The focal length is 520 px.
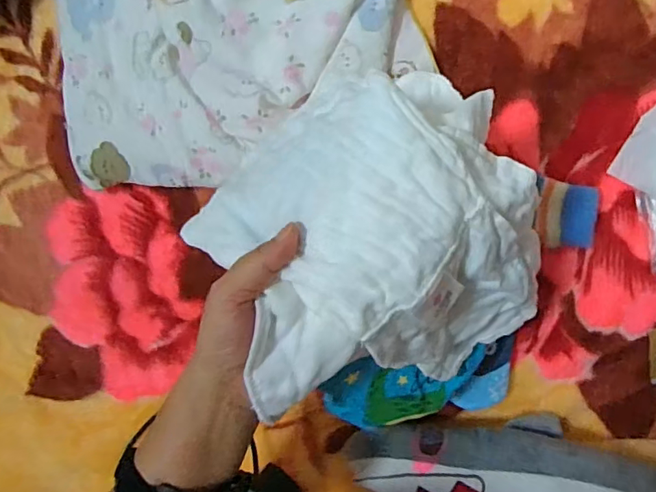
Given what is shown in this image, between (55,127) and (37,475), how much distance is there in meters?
0.353

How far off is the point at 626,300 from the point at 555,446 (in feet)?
0.455

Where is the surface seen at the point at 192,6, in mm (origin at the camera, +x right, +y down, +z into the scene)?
(-112, -199, 440)

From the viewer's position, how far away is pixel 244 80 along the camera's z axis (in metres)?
0.440

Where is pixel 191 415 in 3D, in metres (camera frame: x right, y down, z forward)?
(-0.082, 0.103, 0.321)

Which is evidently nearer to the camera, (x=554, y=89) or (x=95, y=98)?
(x=554, y=89)

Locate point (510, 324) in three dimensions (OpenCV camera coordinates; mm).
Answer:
(137, 58, 383)

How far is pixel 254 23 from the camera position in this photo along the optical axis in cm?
44.4

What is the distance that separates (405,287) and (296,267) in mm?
63

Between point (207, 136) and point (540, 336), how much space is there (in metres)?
0.348

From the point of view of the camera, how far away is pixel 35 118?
53.0 cm

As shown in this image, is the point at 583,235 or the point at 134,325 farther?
the point at 134,325

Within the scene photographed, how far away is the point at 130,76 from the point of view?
473 mm

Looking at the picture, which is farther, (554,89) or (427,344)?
(554,89)

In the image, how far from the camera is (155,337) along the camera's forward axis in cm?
54.2

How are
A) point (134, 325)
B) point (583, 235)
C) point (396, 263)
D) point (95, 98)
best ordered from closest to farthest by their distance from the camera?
point (396, 263)
point (583, 235)
point (95, 98)
point (134, 325)

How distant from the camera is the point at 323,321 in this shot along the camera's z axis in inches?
11.56

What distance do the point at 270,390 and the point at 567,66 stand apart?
0.357 metres

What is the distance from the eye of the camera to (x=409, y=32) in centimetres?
45.0

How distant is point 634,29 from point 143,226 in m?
0.472

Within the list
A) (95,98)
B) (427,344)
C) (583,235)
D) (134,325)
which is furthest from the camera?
(134,325)

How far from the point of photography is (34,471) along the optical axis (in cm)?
55.3

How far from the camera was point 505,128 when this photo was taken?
1.485 feet
